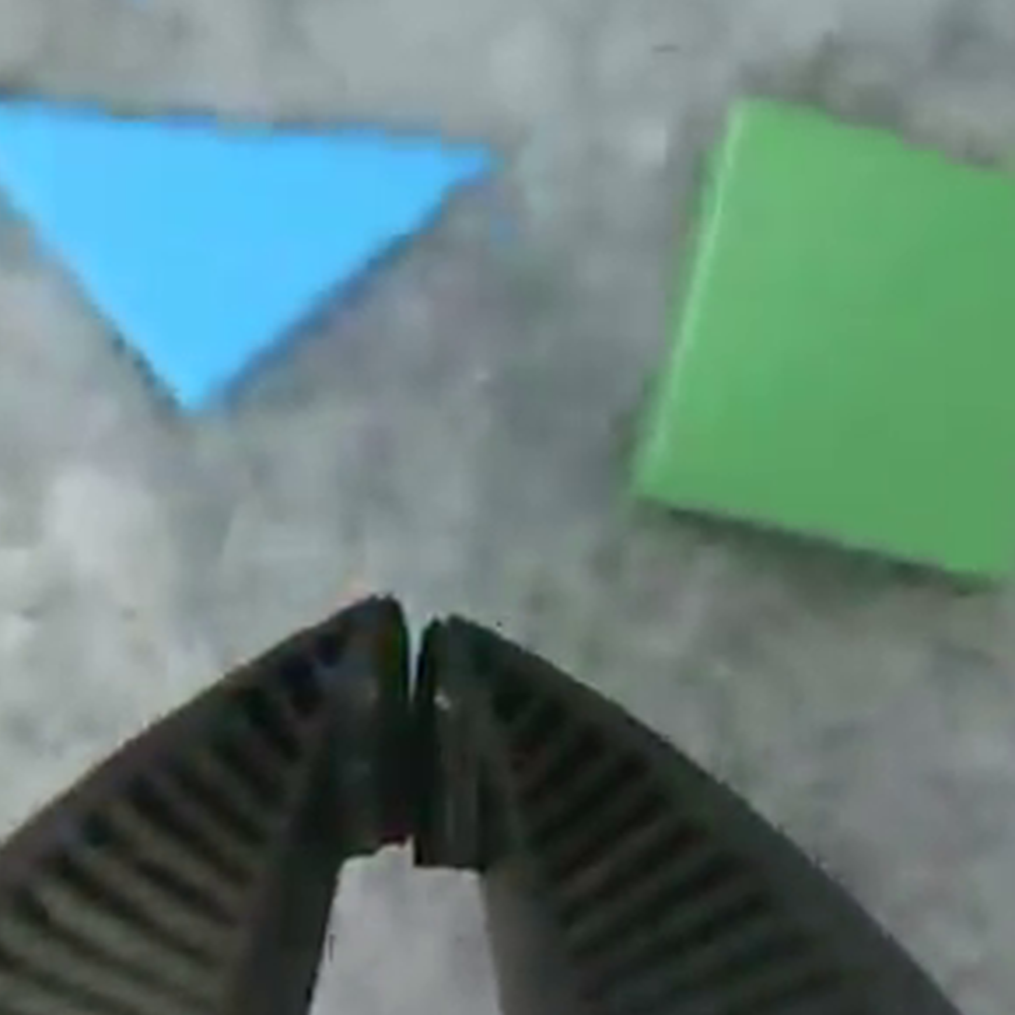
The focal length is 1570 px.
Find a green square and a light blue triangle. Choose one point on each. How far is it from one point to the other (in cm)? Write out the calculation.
Green square: pixel (890, 299), depth ≈ 13.8 cm
Light blue triangle: pixel (204, 236), depth ≈ 13.4 cm
Gap across the image ≈ 5.9 cm
Depth gap = 13.8 − 13.4 = 0.4 cm
Distance = √(gap across the image² + depth gap²) = √(5.9² + 0.4²) = 5.9 cm
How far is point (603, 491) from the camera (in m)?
0.146
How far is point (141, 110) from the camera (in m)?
0.142
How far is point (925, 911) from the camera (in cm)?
14.8
